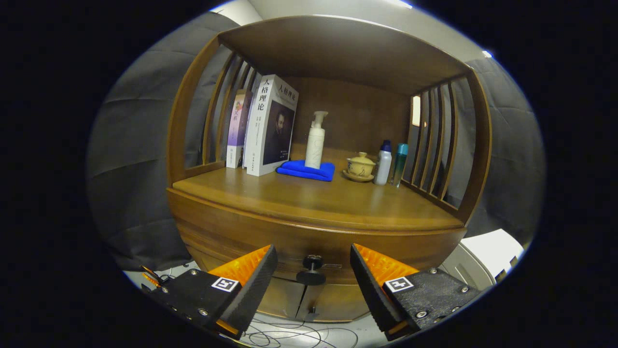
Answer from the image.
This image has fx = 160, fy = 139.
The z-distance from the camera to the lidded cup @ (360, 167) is 39 cm.
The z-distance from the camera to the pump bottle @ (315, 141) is 40 cm.
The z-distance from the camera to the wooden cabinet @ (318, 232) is 18 cm.
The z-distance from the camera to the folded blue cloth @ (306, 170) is 37 cm.
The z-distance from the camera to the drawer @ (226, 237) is 19 cm.
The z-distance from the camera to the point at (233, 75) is 27 cm.
